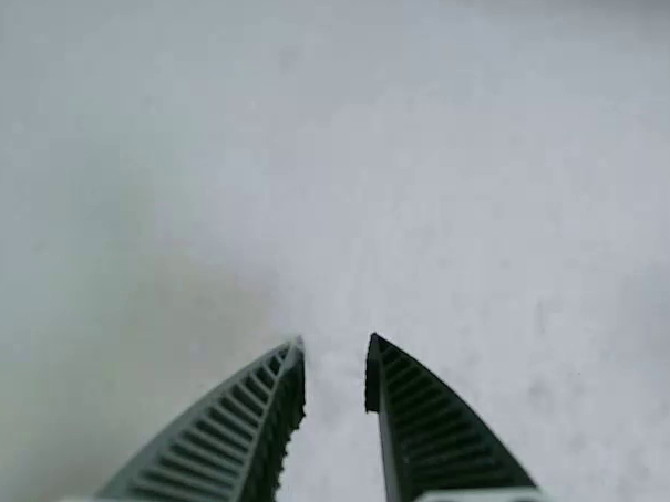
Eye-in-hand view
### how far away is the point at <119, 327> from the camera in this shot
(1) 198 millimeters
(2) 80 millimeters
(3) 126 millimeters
(1) 198 millimeters

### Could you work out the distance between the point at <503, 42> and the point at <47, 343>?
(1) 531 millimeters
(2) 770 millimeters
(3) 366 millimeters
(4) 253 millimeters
(4) 253 millimeters

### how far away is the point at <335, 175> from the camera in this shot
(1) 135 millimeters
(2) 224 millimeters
(2) 224 millimeters

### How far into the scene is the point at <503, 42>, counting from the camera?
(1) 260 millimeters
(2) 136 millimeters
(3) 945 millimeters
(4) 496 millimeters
(1) 260 millimeters

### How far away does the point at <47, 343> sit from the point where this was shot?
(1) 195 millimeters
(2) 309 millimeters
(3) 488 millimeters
(1) 195 millimeters

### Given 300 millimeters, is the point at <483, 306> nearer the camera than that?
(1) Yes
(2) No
(1) Yes

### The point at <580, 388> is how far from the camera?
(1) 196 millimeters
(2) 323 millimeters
(1) 196 millimeters

